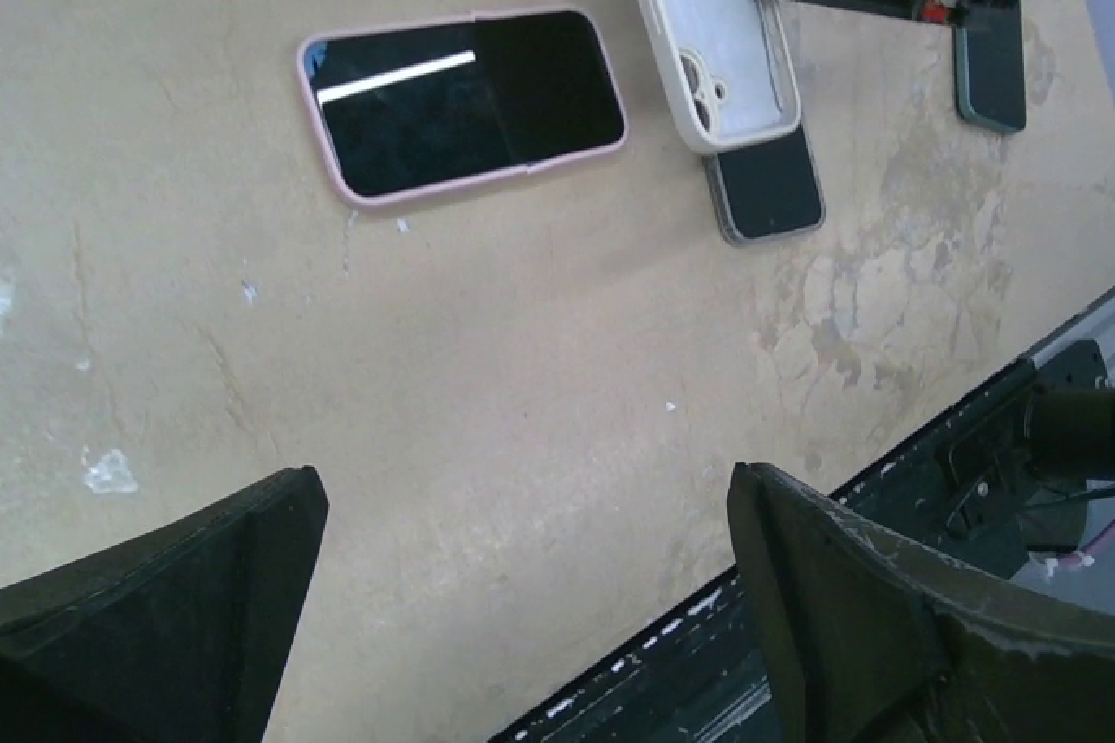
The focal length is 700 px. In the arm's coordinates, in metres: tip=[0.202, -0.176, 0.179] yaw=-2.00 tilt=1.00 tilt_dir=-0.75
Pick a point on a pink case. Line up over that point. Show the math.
Pink case: pixel (418, 192)
Going straight down, the gripper lands at: (373, 452)
Error right in the picture ≈ 0.014 m
Error up in the picture ≈ 0.113 m
Picture right, in the arm's axes = (cos(yaw), sin(yaw)) = (cos(-2.00), sin(-2.00)) = (-0.416, -0.909)
Picture up, in the arm's axes = (-sin(yaw), cos(yaw)) = (0.909, -0.416)
Move = error right × picture right + error up × picture up = 0.014 × (-0.416, -0.909) + 0.113 × (0.909, -0.416) = (0.097, -0.060) m
New position = tip + move = (0.202, -0.176) + (0.097, -0.060) = (0.299, -0.236) m
Length of the move = √(0.097² + (-0.060)²) = 0.114 m
Lined up before moving (within 0.02 m)? 0.114 ≥ 0.02, so no
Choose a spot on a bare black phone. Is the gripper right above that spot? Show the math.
Bare black phone: pixel (763, 176)
Going straight down, the gripper lands at: (373, 452)
Error right in the picture ≈ 0.211 m
Error up in the picture ≈ 0.152 m
Picture right, in the arm's axes = (cos(yaw), sin(yaw)) = (cos(-2.00), sin(-2.00)) = (-0.416, -0.909)
Picture up, in the arm's axes = (-sin(yaw), cos(yaw)) = (0.909, -0.416)
Move = error right × picture right + error up × picture up = 0.211 × (-0.416, -0.909) + 0.152 × (0.909, -0.416) = (0.050, -0.255) m
New position = tip + move = (0.202, -0.176) + (0.050, -0.255) = (0.252, -0.431) m
Length of the move = √(0.050² + (-0.255)²) = 0.260 m
Lined up (within 0.02 m)? 0.260 ≥ 0.02, so no
